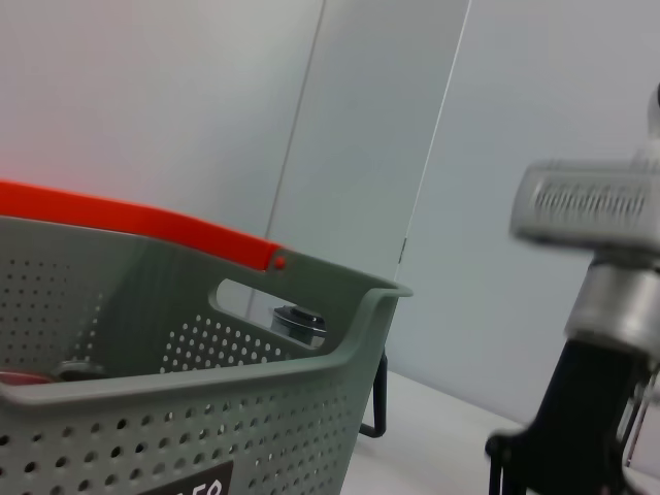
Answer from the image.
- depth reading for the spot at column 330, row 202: 30.8 inches
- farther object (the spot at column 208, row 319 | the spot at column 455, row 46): The spot at column 455, row 46
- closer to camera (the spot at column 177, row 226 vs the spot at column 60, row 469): The spot at column 60, row 469
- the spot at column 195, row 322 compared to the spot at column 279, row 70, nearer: The spot at column 195, row 322
